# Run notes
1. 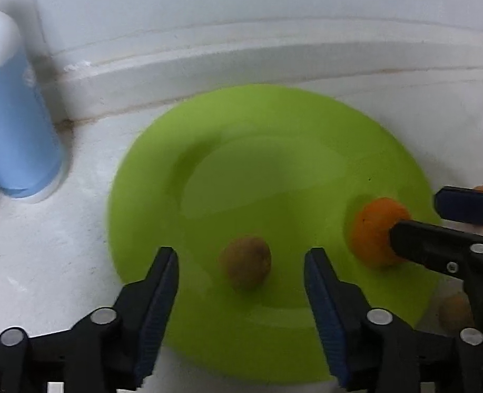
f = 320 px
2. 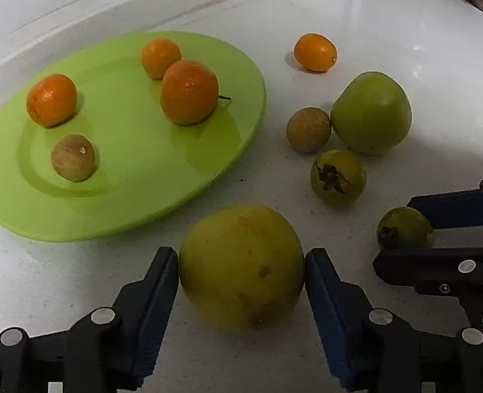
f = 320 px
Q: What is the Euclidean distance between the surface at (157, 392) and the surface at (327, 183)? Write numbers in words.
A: Twelve centimetres
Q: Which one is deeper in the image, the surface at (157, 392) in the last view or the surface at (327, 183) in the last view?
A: The surface at (327, 183) in the last view
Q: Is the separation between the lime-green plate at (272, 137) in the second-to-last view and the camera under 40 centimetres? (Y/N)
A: Y
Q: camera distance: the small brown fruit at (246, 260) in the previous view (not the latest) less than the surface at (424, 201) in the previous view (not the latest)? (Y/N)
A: Y
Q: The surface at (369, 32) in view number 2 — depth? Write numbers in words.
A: Thirty centimetres
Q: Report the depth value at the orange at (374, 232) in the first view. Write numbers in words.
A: Seventeen centimetres
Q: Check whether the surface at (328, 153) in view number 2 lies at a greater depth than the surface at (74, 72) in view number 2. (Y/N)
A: N
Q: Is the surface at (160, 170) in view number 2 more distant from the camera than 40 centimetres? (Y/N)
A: N
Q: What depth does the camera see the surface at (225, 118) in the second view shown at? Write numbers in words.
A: Twenty centimetres
